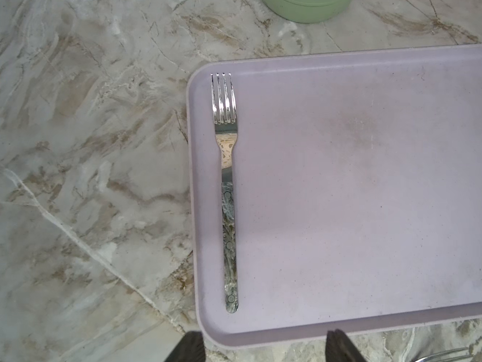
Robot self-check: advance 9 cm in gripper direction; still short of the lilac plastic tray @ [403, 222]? Yes
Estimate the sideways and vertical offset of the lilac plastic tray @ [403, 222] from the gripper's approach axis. Right: 13.9 cm; down: 4.3 cm
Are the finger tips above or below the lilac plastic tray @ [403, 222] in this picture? Below
